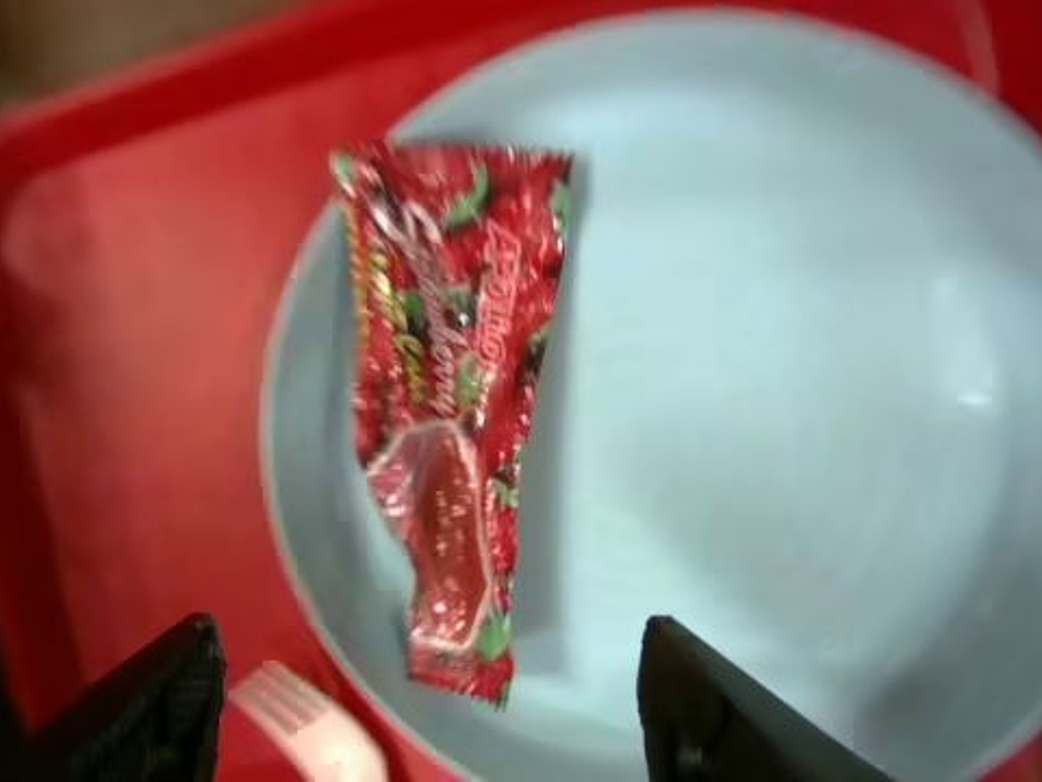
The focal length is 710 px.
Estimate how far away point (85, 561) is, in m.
0.23
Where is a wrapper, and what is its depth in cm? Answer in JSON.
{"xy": [448, 413], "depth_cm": 17.3}
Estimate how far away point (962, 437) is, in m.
0.15
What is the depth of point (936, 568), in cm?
15.3
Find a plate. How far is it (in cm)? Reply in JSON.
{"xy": [784, 372], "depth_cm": 16.0}
